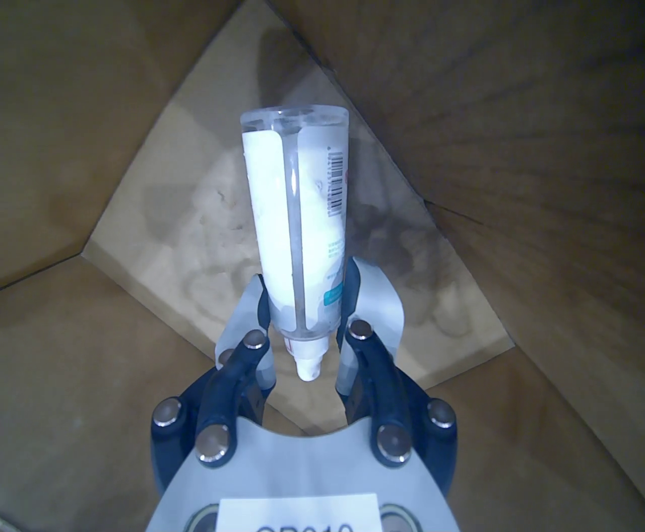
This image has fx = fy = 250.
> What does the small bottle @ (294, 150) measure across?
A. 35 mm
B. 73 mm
A
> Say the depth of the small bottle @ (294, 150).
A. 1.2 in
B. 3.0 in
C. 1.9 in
B
